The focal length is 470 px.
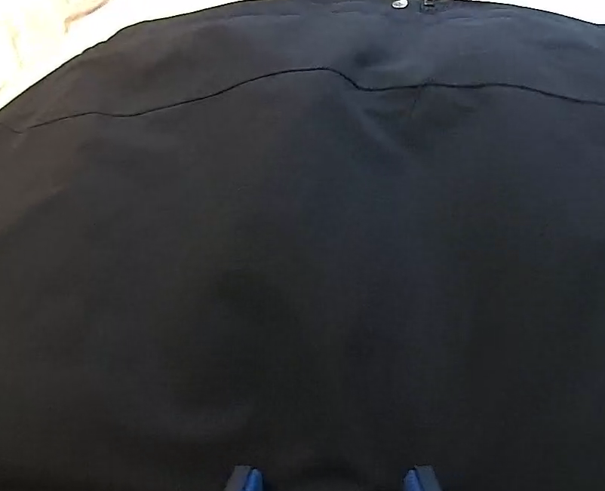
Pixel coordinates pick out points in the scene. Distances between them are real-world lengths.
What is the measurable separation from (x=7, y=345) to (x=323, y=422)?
0.131 meters

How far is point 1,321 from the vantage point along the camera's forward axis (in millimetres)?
170

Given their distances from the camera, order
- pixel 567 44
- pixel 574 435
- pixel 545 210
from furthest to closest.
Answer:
pixel 567 44 → pixel 545 210 → pixel 574 435

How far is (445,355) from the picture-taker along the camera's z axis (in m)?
0.132

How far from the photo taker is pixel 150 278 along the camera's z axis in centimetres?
16.3

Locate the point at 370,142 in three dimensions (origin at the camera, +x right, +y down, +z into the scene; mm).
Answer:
(26, -41, 183)

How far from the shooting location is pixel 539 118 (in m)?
0.179

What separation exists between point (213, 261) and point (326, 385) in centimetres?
5.7

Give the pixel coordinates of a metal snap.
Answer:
(399,3)

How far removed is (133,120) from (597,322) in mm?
223

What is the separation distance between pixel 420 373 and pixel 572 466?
53mm

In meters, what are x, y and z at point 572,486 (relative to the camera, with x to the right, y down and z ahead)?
(0.074, 0.063, 0.102)

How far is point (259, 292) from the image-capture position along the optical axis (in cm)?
15.0

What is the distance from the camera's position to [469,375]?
12.7cm

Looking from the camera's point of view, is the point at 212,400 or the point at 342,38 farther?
the point at 342,38

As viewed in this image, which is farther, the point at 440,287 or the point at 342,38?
the point at 342,38

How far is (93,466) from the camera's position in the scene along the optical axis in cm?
13.0

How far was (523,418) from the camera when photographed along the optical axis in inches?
4.59
